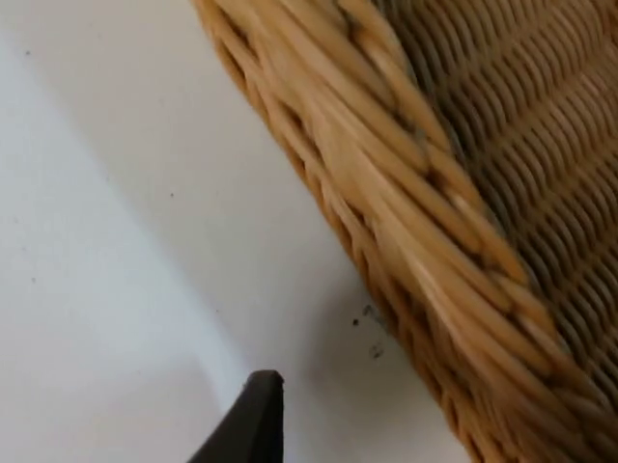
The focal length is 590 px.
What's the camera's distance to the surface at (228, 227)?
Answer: approx. 14.9 cm
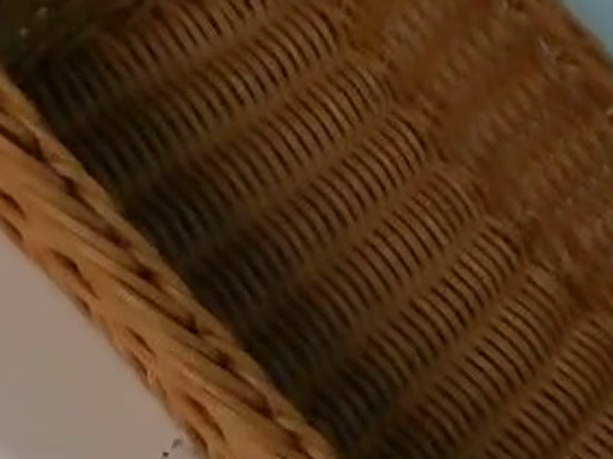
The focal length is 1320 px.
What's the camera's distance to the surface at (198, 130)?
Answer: approx. 40.6 cm
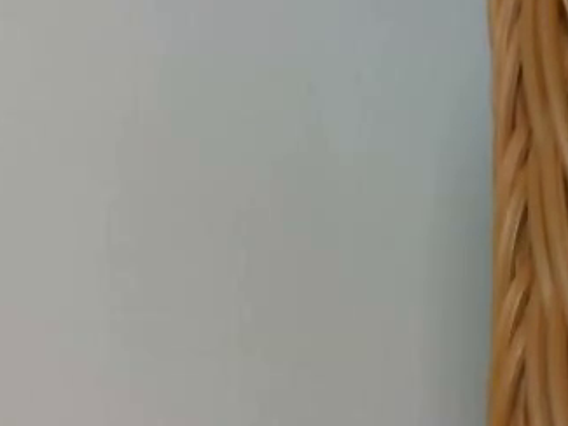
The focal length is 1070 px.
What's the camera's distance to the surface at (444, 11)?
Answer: approx. 32.4 cm
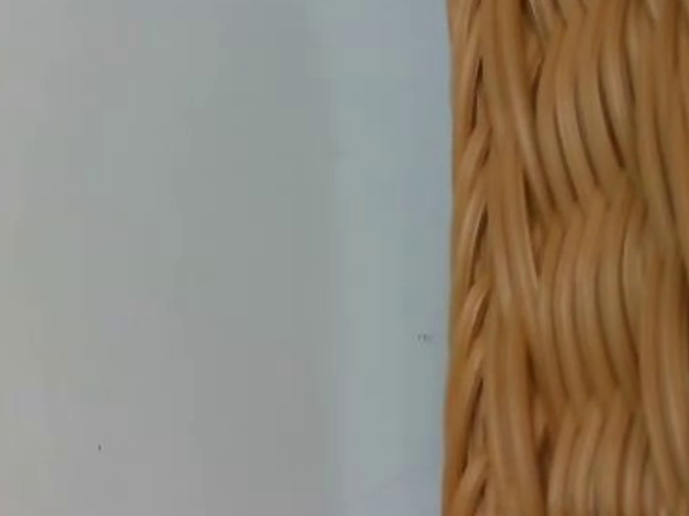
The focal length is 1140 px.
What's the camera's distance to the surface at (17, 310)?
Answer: approx. 30.4 cm
